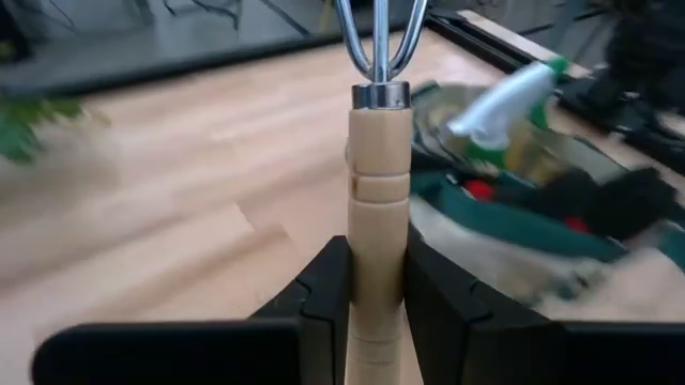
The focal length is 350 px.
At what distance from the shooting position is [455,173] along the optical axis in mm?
233

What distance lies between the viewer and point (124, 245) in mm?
304

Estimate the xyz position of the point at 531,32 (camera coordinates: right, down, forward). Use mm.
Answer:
(1569, -1375, 2895)

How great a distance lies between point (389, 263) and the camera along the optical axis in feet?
0.31

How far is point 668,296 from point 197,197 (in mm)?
496

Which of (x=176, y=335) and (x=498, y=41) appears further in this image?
(x=498, y=41)

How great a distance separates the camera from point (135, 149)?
37.9 cm

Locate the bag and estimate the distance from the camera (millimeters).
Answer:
[535,203], 192 millimeters

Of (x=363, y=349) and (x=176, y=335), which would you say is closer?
(x=176, y=335)

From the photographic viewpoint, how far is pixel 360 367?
103mm

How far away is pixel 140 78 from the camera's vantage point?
1.508 feet

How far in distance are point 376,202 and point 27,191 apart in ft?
1.27

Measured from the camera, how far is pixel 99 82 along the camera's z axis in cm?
43.9

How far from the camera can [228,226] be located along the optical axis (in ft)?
1.09

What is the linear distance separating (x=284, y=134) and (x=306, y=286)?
378 mm

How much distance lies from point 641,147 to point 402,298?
1.961ft

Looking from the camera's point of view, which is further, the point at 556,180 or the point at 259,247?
the point at 259,247

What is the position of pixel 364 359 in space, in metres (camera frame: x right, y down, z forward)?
(0.006, 0.048, 0.102)
